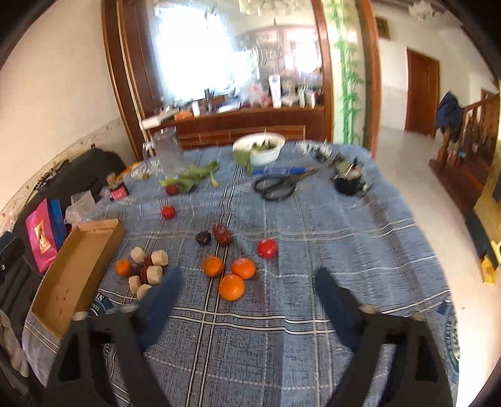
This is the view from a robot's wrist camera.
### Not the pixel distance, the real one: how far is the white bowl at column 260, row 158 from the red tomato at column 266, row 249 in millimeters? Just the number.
284

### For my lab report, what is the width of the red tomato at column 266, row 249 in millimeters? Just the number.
32

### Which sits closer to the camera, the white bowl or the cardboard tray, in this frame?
cardboard tray

